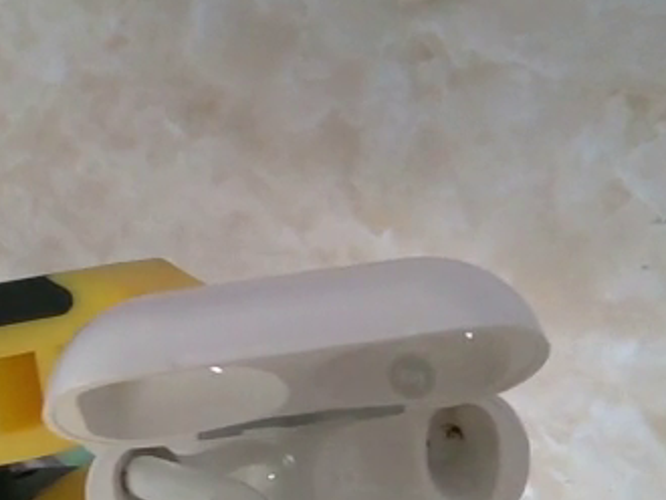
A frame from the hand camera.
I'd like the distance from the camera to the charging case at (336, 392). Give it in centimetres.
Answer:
9.8 cm.
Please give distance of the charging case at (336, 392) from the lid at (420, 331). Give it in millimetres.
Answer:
Just about 16 mm.
